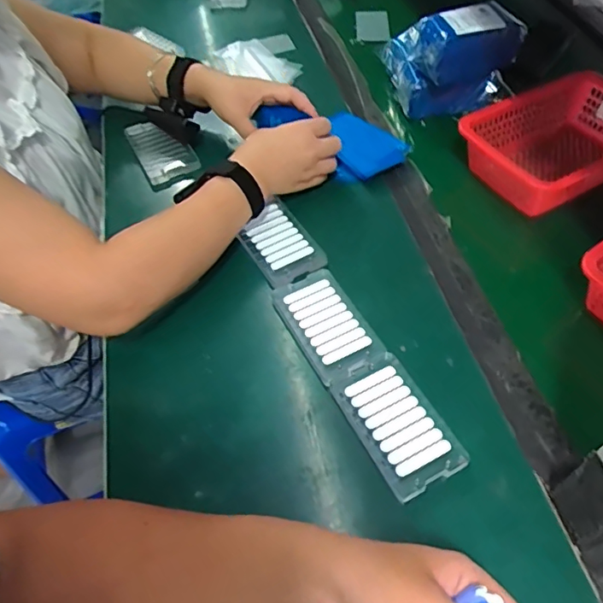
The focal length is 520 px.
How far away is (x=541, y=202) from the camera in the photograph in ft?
1.913

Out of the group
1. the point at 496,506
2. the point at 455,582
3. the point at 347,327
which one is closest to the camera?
the point at 455,582

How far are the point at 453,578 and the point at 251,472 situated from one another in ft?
0.635

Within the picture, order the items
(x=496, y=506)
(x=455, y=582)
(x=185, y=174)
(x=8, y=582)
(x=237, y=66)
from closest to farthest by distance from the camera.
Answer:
(x=455, y=582) → (x=8, y=582) → (x=496, y=506) → (x=185, y=174) → (x=237, y=66)

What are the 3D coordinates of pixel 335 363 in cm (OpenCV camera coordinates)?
(3.2, 5.8, 48.7)

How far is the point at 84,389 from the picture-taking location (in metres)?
0.749

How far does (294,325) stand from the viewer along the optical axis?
1.717 feet

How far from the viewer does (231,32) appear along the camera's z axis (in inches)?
41.11

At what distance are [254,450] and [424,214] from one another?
33.4 centimetres

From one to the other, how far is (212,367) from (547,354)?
1.131 ft

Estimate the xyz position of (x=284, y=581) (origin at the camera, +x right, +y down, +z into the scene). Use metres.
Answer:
(-0.010, 0.174, 0.318)

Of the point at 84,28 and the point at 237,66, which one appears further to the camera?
the point at 237,66

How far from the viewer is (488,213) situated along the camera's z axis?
2.251ft

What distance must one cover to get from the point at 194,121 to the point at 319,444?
47.4 cm

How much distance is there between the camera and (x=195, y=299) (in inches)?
22.63

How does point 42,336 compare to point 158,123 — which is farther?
point 158,123

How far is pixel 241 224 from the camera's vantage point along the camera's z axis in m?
0.557

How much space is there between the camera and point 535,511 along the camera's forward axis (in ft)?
1.300

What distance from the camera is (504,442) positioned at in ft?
1.420

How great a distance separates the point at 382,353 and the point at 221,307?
17.7 centimetres

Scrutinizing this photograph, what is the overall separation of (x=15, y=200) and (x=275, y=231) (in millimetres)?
260

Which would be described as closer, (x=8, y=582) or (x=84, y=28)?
(x=8, y=582)

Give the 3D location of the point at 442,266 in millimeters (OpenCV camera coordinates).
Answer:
(153, -37, 563)
